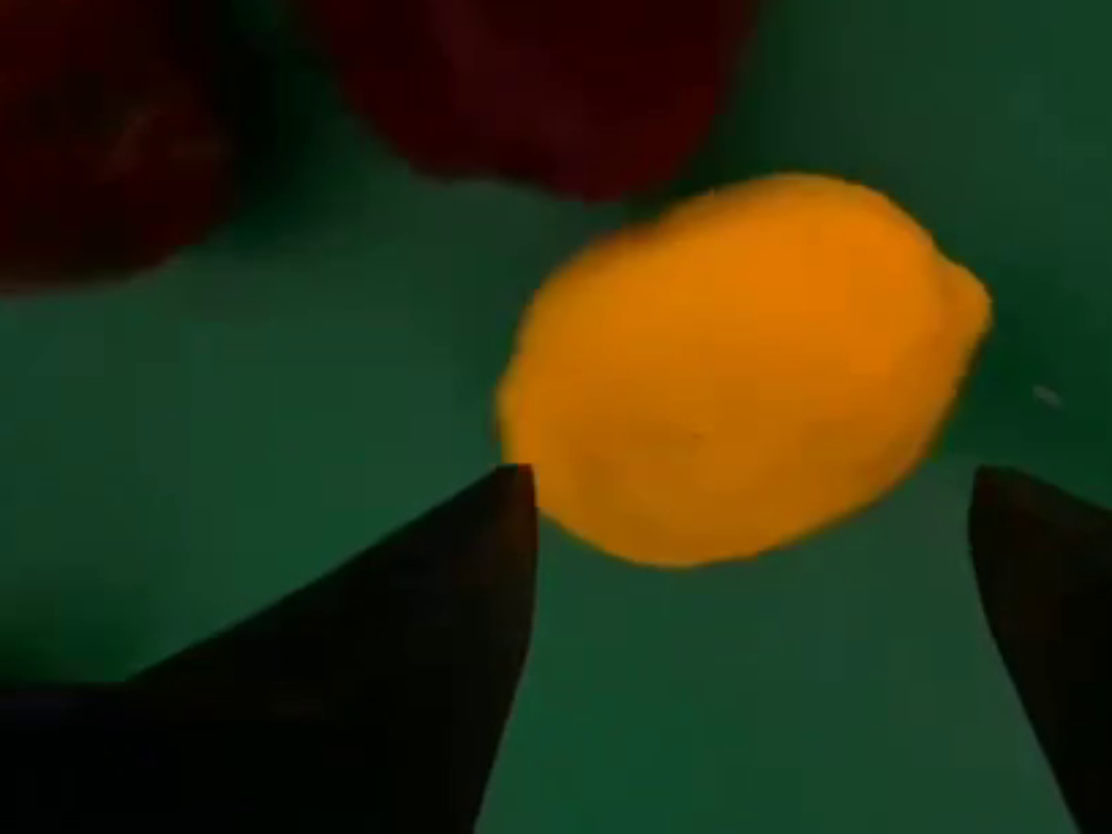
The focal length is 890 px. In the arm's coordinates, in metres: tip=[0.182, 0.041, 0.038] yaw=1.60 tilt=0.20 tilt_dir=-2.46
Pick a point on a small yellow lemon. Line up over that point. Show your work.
Small yellow lemon: at (739, 372)
Where the gripper would land: (765, 474)
Gap right in the picture ~ -0.004 m
Gap up in the picture ~ 0.014 m
Picture right, in the arm's axes = (cos(yaw), sin(yaw)) = (cos(1.60), sin(1.60)) = (-0.029, 1.000)
Picture up, in the arm's axes = (-sin(yaw), cos(yaw)) = (-1.000, -0.029)
Move = gap right * picture right + gap up * picture up = -0.004 * (-0.029, 1.000) + 0.014 * (-1.000, -0.029) = (-0.014, -0.004) m
Goal = tip + move = (0.182, 0.041) + (-0.014, -0.004) = (0.168, 0.037) m
Distance to move = sqrt((-0.014)**2 + (-0.004)**2) = 0.015 m
Lined up to begin with (within 0.02 m)? 0.015 < 0.02, so yes
